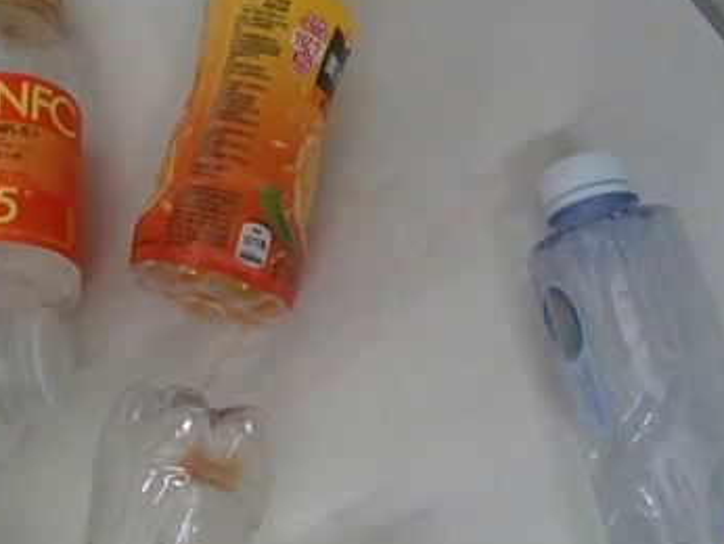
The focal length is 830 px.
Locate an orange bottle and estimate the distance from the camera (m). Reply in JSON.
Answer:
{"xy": [247, 122], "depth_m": 0.295}

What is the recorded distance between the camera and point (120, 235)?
1.141 feet

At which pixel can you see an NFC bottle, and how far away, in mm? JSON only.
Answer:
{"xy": [5, 164], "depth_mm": 296}

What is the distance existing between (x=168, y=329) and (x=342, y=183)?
95 millimetres

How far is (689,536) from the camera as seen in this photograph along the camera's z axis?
10.29 inches

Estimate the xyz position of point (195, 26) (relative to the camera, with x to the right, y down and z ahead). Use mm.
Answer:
(-78, -116, 380)

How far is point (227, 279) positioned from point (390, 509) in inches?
4.18

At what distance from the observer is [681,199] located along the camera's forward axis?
0.342 metres

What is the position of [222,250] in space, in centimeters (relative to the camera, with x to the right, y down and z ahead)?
(-4.8, -0.8, 27.9)

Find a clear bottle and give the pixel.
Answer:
[645, 404]

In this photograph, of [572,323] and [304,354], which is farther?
[304,354]

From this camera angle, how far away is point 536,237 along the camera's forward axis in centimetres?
34.0

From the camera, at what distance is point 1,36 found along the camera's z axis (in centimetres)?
33.7

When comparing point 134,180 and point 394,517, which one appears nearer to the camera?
point 394,517

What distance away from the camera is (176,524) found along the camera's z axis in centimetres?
25.9

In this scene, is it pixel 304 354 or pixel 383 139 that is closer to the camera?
pixel 304 354

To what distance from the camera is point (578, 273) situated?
295 millimetres

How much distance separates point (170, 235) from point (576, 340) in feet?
0.484

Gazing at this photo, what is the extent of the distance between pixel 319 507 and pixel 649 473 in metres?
0.118

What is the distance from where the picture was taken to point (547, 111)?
35.7cm
